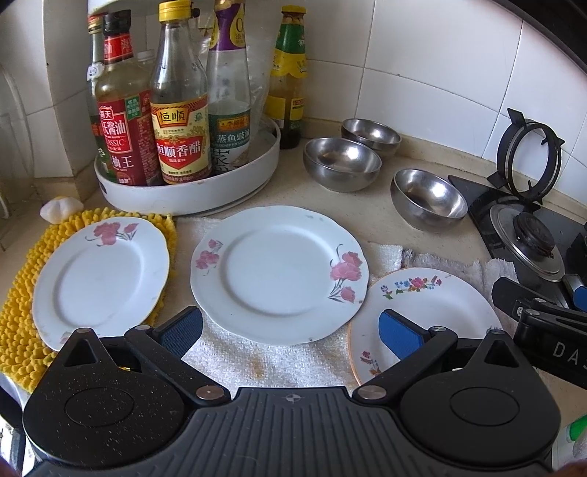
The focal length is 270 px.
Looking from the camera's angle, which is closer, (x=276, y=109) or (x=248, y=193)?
(x=248, y=193)

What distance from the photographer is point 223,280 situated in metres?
0.247

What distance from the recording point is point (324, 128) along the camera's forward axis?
49.1cm

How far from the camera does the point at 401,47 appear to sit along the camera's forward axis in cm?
36.7

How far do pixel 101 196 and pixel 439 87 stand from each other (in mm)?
624

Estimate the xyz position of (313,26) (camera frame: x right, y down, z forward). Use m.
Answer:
(0.038, -0.379, 0.361)

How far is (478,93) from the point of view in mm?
394

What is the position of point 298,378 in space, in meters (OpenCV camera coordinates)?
(0.005, 0.102, 0.194)

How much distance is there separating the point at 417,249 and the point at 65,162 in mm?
514

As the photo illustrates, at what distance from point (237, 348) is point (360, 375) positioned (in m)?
0.099

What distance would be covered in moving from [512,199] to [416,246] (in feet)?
1.201

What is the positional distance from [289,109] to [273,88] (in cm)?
4.6

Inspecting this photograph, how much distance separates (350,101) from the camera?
1.498 feet

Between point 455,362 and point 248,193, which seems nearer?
point 455,362

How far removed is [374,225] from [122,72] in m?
0.341

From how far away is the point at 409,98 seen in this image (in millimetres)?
434

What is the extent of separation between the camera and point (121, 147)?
0.766 feet

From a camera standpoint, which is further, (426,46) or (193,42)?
(426,46)

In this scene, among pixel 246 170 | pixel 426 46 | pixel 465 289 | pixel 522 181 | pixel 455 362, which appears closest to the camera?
pixel 455 362

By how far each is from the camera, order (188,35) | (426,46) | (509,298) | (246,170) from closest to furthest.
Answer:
1. (509,298)
2. (188,35)
3. (246,170)
4. (426,46)

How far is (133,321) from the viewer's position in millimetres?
193

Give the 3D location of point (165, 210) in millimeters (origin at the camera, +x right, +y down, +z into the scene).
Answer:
(-145, -41, 290)

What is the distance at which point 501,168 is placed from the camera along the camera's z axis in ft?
1.463
